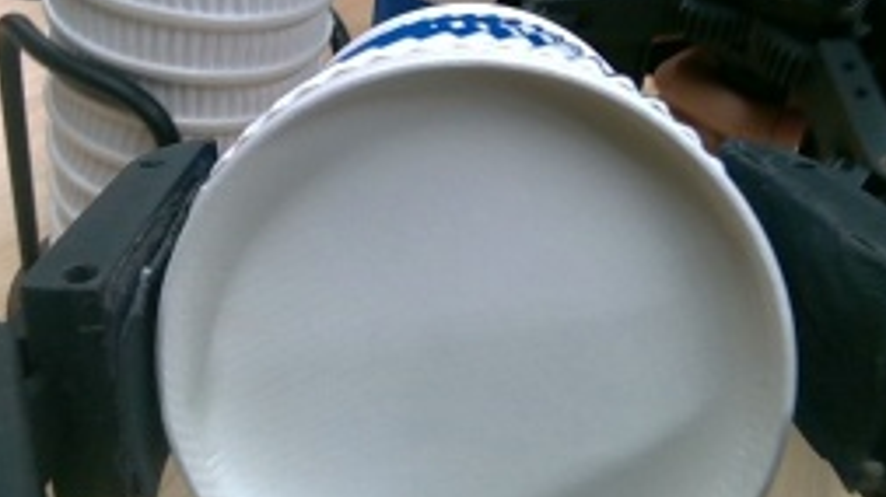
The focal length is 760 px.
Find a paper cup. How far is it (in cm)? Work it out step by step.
Pixel: (481, 365)
Edges: (166, 285), (782, 285)
Span in the image = 782 - 166 = 616 px
True span ≈ 6.3 cm
Distance = focal length × true span / span in the image = 760 × 6.3 / 616 = 7.8 cm
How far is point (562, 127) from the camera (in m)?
0.076
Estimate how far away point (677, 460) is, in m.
0.079
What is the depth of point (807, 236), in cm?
8.2
